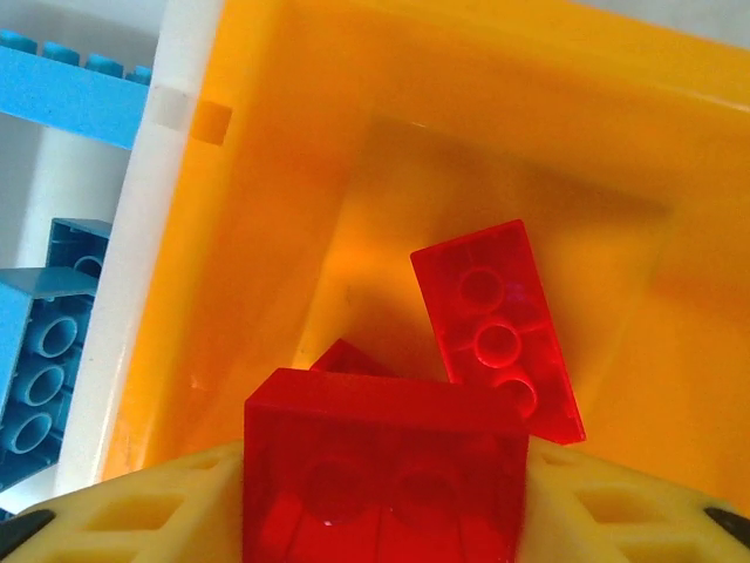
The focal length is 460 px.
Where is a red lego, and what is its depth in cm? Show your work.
Position in the image: (379, 469)
Edge pixels: (245, 466), (525, 466)
Size in pixels = 525 - 245 = 280 px
Actual size ≈ 4.7 cm
Depth = focal length * actual size / size in pixels = 460 * 4.7 / 280 = 7.7 cm
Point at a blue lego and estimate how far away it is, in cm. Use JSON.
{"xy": [45, 302], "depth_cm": 13.1}
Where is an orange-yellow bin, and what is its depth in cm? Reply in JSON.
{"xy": [394, 128], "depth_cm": 14.7}
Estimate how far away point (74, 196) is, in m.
0.175
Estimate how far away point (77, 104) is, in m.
0.136
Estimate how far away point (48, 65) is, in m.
0.137
